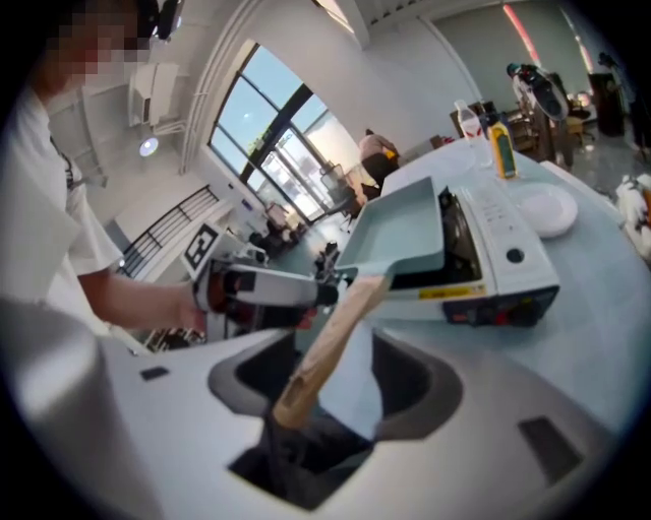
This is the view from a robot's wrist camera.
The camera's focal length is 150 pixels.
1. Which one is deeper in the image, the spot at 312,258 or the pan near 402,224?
spot at 312,258
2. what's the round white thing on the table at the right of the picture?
it's a white plate.
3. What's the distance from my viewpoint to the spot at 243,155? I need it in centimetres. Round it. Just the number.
374
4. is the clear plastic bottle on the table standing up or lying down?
standing upright
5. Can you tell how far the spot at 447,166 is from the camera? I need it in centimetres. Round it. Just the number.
51
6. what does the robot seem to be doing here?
it seems to be handling a square pan by its wooden handle at a portable stove.
